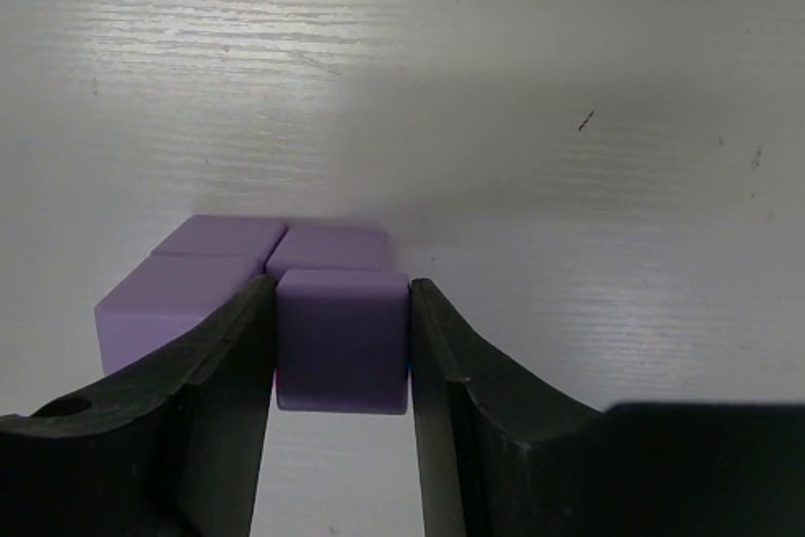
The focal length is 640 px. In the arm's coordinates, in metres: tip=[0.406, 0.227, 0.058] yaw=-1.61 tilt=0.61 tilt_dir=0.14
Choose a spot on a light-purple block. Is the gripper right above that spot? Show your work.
Light-purple block: at (343, 321)
Spot straight below the gripper: (342, 292)
Offset right in the picture ≈ 0.002 m
Offset up in the picture ≈ -0.002 m
Picture right, in the arm's axes = (cos(yaw), sin(yaw)) = (cos(-1.61), sin(-1.61)) = (-0.039, -0.999)
Picture up, in the arm's axes = (-sin(yaw), cos(yaw)) = (0.999, -0.039)
Move = offset right × picture right + offset up × picture up = 0.002 × (-0.039, -0.999) + (-0.002) × (0.999, -0.039) = (-0.002, -0.002) m
Target = tip + move = (0.406, 0.227) + (-0.002, -0.002) = (0.404, 0.225) m
Length of the move = √((-0.002)² + (-0.002)²) = 0.003 m
Lined up (within 0.02 m)? 0.003 < 0.02, so yes
